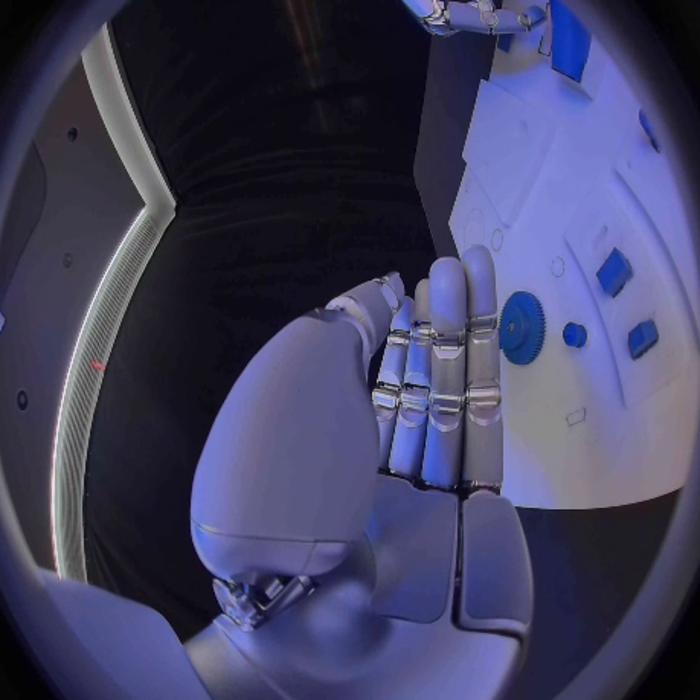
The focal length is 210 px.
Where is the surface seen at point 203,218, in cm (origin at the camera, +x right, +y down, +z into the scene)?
(-79.9, -57.7, 89.5)

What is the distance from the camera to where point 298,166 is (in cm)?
82.7

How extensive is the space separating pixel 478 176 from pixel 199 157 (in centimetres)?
137.5

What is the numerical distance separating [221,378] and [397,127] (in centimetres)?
114.7

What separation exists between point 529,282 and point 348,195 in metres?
0.81

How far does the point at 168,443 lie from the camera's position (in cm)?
65.3

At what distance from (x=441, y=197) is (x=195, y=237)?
1159 mm

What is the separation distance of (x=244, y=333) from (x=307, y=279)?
0.29 metres

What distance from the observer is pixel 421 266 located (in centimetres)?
72.9

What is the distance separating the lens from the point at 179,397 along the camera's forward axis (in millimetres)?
708

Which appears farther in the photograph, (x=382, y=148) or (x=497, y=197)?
(x=382, y=148)

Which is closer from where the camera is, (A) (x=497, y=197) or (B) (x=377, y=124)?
(A) (x=497, y=197)

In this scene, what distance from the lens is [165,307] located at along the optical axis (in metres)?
0.82

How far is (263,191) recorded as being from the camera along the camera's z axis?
852 mm

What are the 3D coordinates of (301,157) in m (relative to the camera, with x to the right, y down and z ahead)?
(-0.225, -0.716, 0.804)

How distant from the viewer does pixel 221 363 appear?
0.73 meters

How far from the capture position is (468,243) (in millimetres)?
283

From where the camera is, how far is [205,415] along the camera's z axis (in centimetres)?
66.9

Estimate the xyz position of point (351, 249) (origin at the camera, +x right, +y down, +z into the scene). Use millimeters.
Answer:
(6, -308, 766)

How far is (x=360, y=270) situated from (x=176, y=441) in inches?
37.07

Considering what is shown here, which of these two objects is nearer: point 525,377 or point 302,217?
point 525,377
